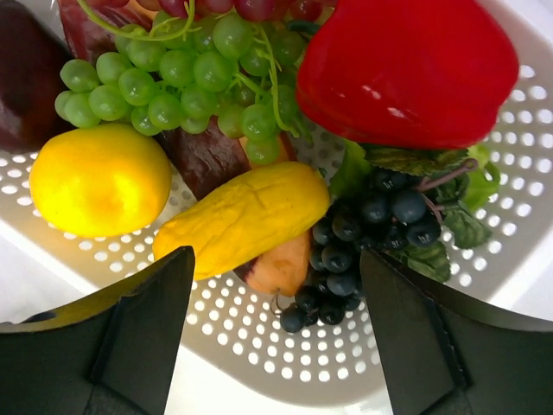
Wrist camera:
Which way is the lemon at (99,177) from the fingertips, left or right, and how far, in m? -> left by 0.096 metres
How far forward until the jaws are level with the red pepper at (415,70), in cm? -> 4.3 centimetres
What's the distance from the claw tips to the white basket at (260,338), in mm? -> 105 millimetres
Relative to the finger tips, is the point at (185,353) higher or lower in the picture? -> lower
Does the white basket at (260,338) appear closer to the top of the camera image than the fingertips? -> no
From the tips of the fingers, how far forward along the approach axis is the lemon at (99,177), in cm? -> 5.0 centimetres
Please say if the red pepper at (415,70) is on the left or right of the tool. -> right
